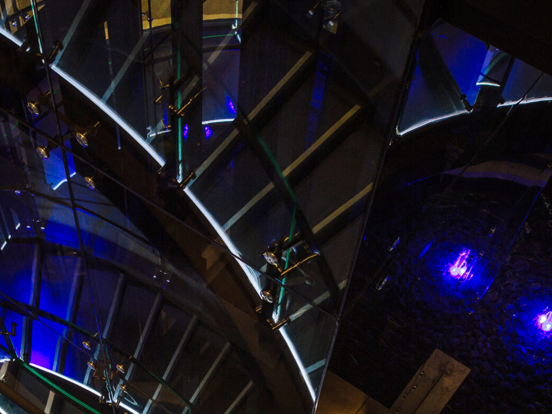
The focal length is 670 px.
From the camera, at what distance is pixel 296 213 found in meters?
3.34

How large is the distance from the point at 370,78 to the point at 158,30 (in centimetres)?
104

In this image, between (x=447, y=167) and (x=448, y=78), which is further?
(x=447, y=167)

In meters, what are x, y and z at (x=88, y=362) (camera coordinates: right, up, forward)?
(-1.07, -0.88, 3.74)

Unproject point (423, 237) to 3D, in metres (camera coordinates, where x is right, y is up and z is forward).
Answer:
(1.17, -0.23, 5.71)

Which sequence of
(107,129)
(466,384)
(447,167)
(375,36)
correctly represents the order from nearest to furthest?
1. (375,36)
2. (107,129)
3. (447,167)
4. (466,384)

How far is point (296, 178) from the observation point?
3565mm

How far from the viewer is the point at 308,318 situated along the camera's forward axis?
11.7 ft

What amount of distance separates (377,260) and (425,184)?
0.77m

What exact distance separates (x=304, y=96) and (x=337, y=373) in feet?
12.7

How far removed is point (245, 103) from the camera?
342 centimetres

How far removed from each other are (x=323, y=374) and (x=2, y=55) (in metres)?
2.38

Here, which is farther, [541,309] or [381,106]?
[541,309]

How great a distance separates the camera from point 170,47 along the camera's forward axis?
311 cm

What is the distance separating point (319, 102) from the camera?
349 cm

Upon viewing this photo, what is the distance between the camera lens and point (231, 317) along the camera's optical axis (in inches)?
161

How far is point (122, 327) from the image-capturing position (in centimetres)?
426

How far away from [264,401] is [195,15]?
2.48m

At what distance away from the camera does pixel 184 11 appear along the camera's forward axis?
306 centimetres

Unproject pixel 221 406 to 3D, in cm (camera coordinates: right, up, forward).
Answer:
(-36, -127, 436)

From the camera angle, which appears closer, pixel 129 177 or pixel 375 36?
pixel 375 36

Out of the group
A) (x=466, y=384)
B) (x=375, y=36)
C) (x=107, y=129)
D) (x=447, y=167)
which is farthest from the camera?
(x=466, y=384)

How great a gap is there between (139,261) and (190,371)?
795 millimetres
